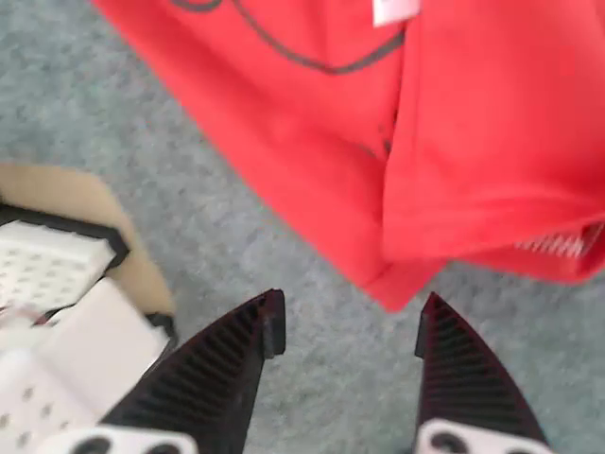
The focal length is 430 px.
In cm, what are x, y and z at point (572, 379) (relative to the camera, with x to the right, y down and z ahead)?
(12.6, 7.3, 20.6)

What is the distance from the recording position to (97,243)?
201 millimetres

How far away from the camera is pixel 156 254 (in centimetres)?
20.4

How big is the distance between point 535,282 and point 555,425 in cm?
9.4

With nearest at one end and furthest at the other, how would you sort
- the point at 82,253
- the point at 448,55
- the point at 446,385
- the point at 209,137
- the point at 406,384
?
the point at 446,385 < the point at 448,55 < the point at 209,137 < the point at 82,253 < the point at 406,384

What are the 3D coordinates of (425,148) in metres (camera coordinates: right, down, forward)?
(0.043, -0.030, 0.161)

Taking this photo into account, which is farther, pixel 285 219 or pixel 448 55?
pixel 285 219

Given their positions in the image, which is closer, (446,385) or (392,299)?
(446,385)

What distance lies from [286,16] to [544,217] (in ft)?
0.40

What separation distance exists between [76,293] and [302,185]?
0.402 ft

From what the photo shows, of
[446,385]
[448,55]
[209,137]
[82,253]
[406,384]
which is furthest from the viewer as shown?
[406,384]

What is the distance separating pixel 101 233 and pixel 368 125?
0.444 ft

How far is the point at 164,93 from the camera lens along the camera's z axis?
0.17 m

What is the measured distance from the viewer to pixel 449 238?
173 mm

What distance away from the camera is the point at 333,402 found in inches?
9.09

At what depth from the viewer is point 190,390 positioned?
0.09 meters

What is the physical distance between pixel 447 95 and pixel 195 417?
130mm

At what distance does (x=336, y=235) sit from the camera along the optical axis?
18.0 cm

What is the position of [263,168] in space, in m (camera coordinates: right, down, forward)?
(-0.019, -0.023, 0.170)

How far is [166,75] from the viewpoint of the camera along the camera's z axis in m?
0.16

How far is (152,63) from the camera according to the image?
158 mm

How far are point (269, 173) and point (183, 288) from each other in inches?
3.15

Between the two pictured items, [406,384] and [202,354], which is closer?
[202,354]
